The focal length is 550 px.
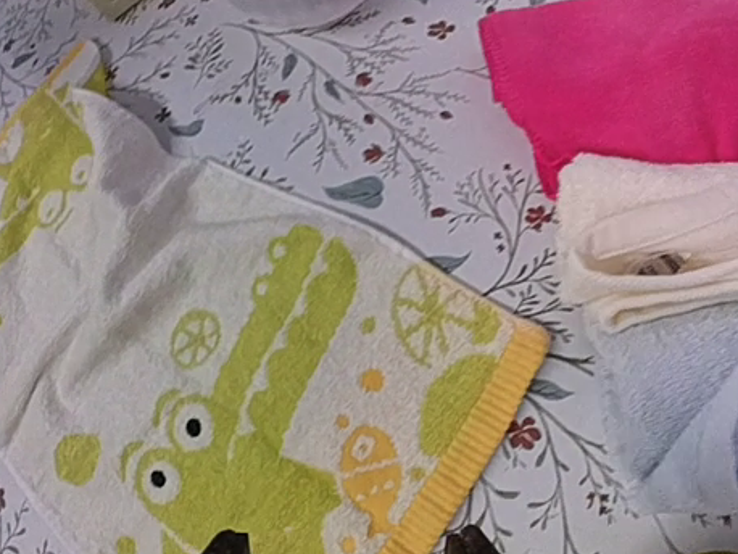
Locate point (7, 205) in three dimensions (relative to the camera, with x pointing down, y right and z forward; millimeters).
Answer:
(-55, -276, 354)

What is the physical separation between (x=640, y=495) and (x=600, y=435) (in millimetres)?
51

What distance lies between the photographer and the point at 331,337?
0.879 feet

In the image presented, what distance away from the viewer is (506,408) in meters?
0.24

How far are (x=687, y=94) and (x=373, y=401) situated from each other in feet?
0.69

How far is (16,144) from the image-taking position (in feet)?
1.24

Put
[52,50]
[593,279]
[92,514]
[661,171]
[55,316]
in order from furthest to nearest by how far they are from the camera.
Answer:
[52,50] → [55,316] → [92,514] → [661,171] → [593,279]

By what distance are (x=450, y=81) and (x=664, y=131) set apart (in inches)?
5.06

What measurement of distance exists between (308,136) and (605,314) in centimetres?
19.7

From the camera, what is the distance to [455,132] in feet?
0.96

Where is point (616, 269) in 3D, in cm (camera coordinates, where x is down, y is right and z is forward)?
(-0.3, 9.4, 19.5)

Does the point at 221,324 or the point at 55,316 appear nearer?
the point at 221,324

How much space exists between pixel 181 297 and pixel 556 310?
0.650 ft

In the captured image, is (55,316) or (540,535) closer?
(540,535)

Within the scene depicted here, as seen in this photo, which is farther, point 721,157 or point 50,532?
point 50,532

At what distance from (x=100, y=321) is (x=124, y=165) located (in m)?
0.11

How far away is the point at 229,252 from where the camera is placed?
0.30m

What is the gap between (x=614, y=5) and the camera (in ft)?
0.83

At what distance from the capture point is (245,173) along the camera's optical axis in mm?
313

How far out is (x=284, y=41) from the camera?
1.135 ft

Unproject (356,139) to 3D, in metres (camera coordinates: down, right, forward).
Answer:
(-0.078, -0.007, 0.305)

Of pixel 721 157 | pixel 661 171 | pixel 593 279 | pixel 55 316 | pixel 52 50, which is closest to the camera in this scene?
pixel 593 279

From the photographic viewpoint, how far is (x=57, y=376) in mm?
294
